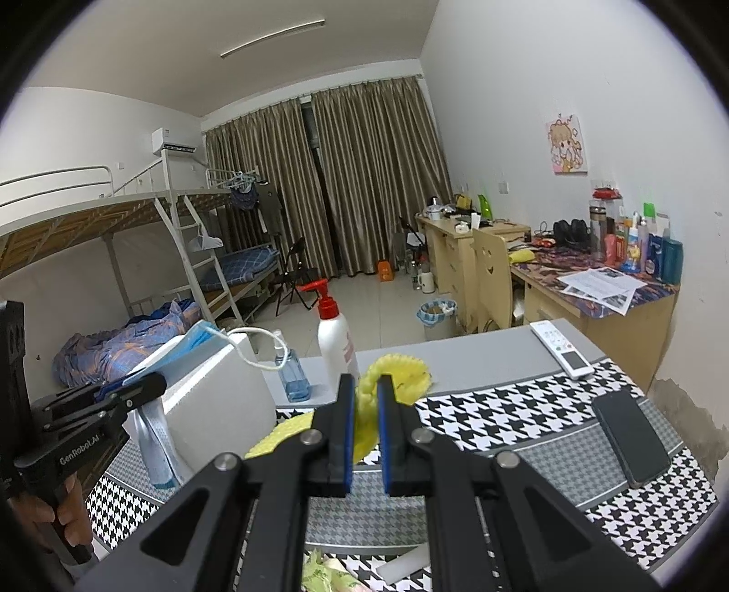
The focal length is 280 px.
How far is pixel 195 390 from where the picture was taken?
0.245 metres

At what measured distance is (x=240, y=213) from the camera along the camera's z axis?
11.990ft

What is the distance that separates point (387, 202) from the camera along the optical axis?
3.560 m

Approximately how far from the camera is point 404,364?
0.430 feet

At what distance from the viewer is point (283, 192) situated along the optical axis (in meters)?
3.527

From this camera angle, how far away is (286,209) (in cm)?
361.6

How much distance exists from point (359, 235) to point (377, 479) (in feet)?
11.903

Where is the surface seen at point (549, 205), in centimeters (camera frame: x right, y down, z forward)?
(109.8, -62.3, 131.3)

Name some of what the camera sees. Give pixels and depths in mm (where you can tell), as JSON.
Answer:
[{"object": "remote", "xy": [562, 348], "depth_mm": 397}, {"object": "pump bottle", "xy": [336, 343], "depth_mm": 372}, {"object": "mask", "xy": [182, 350], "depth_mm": 172}, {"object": "yellow foam net sleeve", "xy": [396, 371]}, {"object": "box", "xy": [218, 401], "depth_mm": 276}, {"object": "white strip", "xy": [407, 565]}]

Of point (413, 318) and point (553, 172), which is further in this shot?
point (413, 318)

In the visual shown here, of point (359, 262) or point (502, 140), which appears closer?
point (502, 140)

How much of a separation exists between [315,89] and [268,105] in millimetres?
724

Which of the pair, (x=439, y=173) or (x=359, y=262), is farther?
(x=359, y=262)

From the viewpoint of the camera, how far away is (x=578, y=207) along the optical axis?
1034 millimetres

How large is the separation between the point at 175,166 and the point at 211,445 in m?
3.909

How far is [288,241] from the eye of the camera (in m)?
3.782

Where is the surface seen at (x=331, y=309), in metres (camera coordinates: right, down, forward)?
(-0.045, -0.001, 0.376)

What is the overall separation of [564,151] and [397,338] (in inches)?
67.28
